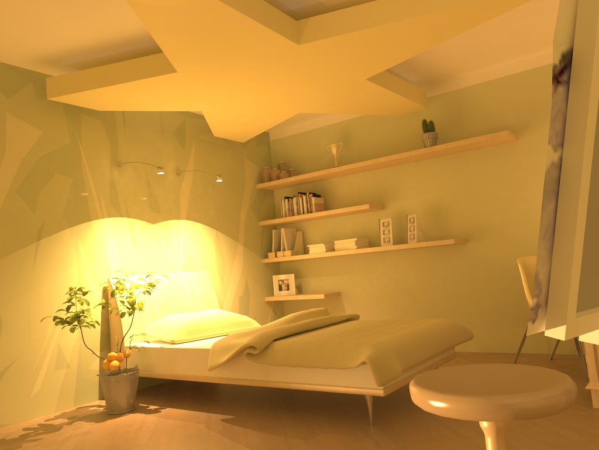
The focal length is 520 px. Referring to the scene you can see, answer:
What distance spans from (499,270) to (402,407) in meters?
1.90

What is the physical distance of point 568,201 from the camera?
0.51m

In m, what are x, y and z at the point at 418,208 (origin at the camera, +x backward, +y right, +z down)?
(-4.79, 1.10, -0.15)

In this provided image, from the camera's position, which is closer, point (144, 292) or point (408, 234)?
point (144, 292)

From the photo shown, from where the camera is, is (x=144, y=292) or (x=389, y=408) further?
(x=144, y=292)

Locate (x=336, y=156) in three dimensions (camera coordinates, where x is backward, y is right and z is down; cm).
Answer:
(-517, 37, -68)

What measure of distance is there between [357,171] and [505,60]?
1.61 metres

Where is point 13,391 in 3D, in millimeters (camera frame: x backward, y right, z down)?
(-3351, -1846, 1071)

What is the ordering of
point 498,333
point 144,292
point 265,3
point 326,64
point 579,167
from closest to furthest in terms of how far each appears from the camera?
1. point 579,167
2. point 265,3
3. point 326,64
4. point 144,292
5. point 498,333

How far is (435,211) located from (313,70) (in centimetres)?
189

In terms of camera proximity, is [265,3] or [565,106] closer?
[565,106]

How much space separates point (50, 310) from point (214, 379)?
131 cm

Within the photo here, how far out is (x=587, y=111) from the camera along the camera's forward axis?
1.63ft

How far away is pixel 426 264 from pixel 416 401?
12.2ft

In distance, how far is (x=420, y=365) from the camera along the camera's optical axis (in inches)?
116

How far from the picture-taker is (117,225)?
4.13 meters

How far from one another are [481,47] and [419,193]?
1377 mm

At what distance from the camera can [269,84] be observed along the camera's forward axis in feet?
12.1

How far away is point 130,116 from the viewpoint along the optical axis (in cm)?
435

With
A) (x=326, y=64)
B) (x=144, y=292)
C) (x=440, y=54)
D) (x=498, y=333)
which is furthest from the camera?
(x=498, y=333)

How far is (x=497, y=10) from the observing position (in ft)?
9.40

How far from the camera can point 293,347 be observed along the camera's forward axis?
2.86 m

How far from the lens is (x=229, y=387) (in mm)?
3894
